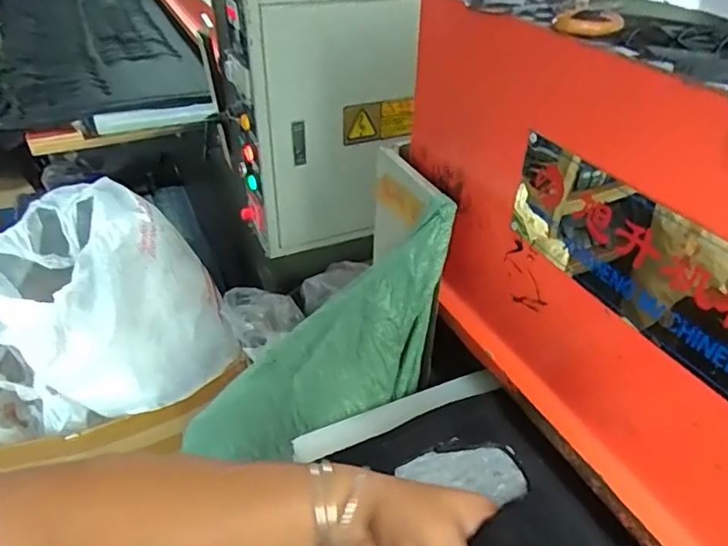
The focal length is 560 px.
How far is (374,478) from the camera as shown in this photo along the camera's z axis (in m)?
0.375

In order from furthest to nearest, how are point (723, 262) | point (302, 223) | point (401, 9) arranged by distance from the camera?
point (302, 223), point (401, 9), point (723, 262)

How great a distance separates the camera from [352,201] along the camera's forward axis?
1176 mm

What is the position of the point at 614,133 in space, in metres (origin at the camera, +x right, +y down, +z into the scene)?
(0.217, -0.121, 0.485)

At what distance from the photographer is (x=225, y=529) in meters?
0.347

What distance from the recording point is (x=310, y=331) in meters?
0.727

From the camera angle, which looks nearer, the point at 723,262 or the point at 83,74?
the point at 723,262

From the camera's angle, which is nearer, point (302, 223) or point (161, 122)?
point (302, 223)

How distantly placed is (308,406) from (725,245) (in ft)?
1.559

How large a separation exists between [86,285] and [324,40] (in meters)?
0.621

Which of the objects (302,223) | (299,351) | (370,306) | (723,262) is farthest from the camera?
(302,223)

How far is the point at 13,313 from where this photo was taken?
3.390 feet

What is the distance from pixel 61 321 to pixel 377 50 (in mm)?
739

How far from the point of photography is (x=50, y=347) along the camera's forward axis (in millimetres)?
1025

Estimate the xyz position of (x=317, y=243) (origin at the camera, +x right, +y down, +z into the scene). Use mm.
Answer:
(-97, -61, 1196)

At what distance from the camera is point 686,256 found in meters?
0.386

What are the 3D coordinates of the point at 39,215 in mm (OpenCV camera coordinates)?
(-713, -124, 1273)

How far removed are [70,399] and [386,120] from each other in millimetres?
844

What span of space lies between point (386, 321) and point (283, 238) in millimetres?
556

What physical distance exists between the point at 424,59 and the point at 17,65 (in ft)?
3.511

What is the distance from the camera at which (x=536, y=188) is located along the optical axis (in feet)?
1.719

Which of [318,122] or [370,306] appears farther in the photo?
[318,122]

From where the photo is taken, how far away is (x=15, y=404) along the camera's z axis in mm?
1192
